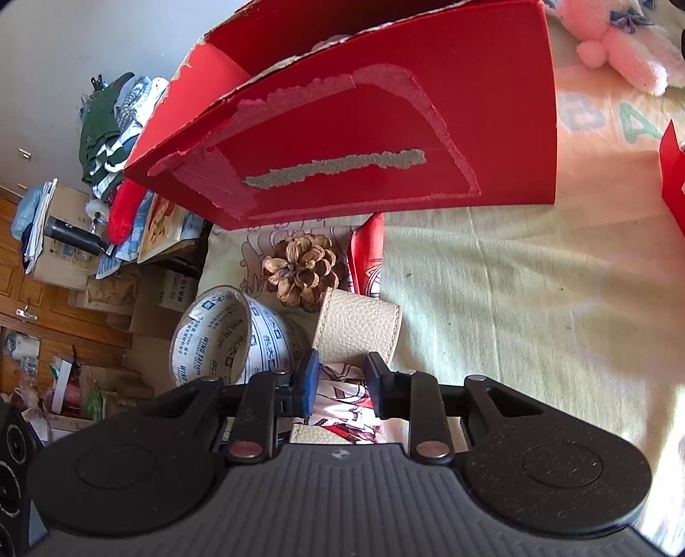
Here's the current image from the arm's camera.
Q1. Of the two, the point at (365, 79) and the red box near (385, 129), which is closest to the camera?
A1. The point at (365, 79), I think.

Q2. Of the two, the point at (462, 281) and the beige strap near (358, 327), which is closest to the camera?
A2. The beige strap near (358, 327), I think.

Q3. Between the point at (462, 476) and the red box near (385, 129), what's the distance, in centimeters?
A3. The distance is about 13.4 cm.

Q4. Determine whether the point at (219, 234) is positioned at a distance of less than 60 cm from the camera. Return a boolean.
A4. true

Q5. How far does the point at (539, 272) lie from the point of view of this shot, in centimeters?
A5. It's roughly 14.9 cm from the lens.

